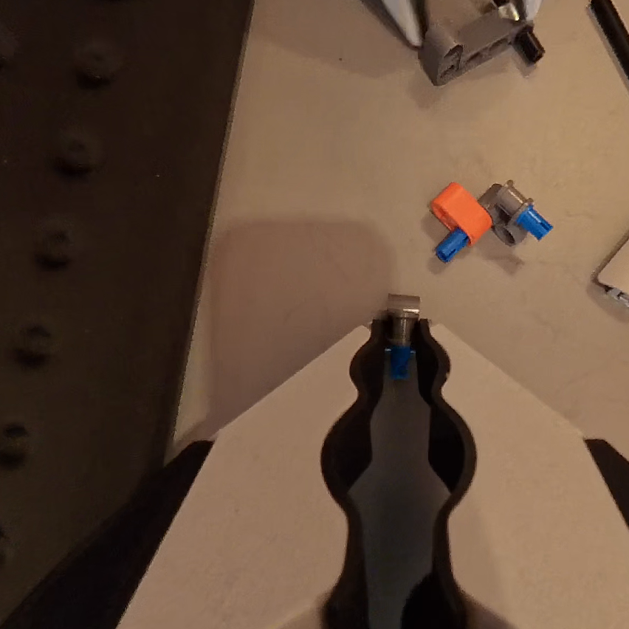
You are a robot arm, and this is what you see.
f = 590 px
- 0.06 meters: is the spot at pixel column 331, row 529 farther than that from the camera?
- yes
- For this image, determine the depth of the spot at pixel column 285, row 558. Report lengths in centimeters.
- about 7.3 centimeters
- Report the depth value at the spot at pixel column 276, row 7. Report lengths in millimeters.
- about 178 millimeters
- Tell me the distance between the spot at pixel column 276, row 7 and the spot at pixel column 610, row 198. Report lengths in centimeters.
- about 10.6 centimeters
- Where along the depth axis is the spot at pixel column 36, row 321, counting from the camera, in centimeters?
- about 14.2 centimeters
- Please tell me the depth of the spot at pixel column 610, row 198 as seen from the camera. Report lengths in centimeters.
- about 15.8 centimeters
